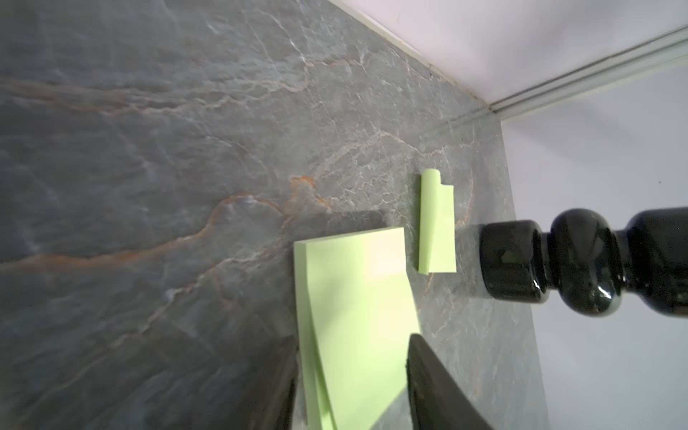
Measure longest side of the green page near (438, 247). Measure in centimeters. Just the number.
7.2
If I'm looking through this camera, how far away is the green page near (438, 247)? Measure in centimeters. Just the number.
17.6
